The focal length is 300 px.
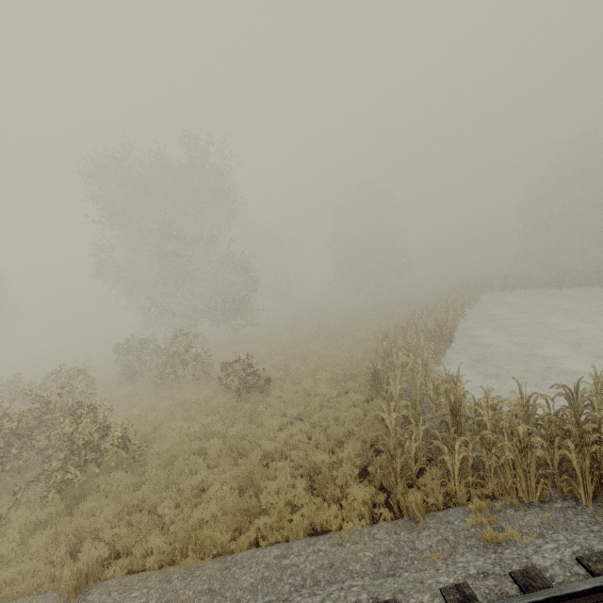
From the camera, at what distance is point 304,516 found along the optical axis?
6344mm

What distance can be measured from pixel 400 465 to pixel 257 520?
329cm

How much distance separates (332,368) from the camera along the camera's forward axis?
14922 millimetres

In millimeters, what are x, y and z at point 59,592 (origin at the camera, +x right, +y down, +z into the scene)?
(-4233, 5091, 5281)

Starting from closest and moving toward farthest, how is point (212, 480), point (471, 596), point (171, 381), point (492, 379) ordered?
point (471, 596), point (212, 480), point (492, 379), point (171, 381)

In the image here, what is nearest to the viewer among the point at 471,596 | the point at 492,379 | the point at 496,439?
the point at 471,596

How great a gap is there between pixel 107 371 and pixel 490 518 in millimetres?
23528

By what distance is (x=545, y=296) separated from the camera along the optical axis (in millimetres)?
30031

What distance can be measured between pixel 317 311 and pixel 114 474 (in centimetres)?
3180

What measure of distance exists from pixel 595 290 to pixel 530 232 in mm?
20835

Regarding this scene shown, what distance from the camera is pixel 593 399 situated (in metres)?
8.40

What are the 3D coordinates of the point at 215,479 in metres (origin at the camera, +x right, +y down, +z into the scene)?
(-2.33, 4.80, 8.14)

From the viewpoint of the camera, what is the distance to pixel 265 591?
15.5 feet

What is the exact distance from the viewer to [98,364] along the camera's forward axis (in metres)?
25.7

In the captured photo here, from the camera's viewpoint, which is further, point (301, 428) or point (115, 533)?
point (301, 428)

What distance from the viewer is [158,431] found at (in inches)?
429

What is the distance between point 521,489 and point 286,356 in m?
14.0

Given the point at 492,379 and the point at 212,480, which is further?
the point at 492,379

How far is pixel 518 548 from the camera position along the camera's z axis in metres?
4.71

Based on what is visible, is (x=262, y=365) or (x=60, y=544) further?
(x=262, y=365)
